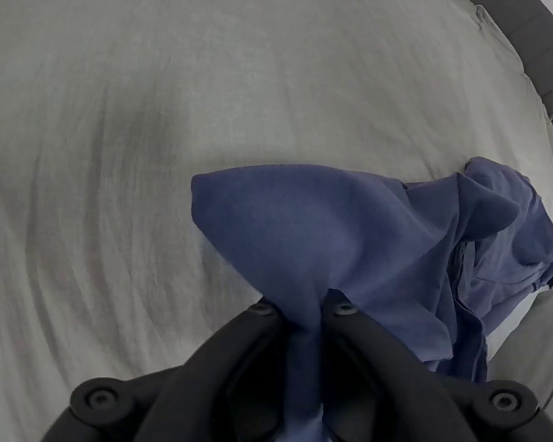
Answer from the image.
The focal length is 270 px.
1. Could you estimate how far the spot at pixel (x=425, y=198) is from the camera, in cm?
15.6 cm
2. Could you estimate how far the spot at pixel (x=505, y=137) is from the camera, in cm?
34.8 cm
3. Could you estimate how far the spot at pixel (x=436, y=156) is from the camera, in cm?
22.3 cm
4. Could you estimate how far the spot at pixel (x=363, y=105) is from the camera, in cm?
19.3 cm
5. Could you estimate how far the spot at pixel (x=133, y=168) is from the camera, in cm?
11.8 cm
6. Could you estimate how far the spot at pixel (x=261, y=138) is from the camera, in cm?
14.9 cm
